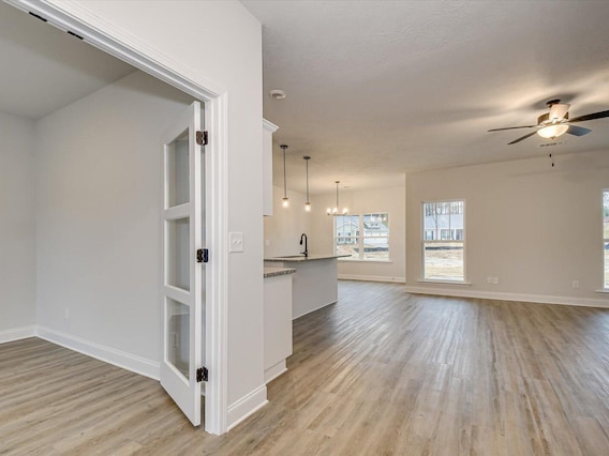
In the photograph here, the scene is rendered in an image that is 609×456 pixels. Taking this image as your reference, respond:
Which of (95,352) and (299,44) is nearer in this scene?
(299,44)

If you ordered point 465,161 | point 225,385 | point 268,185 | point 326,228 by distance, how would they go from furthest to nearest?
point 326,228, point 465,161, point 268,185, point 225,385

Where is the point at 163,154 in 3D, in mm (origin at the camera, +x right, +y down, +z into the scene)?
(-1148, -600, 2533)

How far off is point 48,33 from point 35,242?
8.93ft

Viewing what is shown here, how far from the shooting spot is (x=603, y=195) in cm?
534

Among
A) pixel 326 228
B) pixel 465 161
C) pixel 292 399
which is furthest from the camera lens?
pixel 326 228

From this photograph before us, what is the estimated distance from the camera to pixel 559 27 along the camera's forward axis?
7.21 ft

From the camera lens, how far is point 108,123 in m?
3.11

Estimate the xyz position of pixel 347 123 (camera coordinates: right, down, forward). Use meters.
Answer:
(0.58, -1.39, 4.08)

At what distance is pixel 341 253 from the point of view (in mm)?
9703

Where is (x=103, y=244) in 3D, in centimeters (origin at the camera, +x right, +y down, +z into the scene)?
(-201, 17, 312)

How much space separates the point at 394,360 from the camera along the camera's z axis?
307 cm

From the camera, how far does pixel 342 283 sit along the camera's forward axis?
28.5 feet

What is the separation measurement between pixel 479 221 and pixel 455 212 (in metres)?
0.52

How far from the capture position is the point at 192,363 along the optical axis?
6.48 feet

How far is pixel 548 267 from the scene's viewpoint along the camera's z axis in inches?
225

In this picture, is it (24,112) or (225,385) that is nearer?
(225,385)

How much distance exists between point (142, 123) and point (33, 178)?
2.29 metres

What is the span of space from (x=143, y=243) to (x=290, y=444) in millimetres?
2043

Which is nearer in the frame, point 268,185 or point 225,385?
point 225,385

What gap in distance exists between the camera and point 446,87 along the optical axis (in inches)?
122

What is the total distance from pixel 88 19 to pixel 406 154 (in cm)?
514

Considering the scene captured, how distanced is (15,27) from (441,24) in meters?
3.07
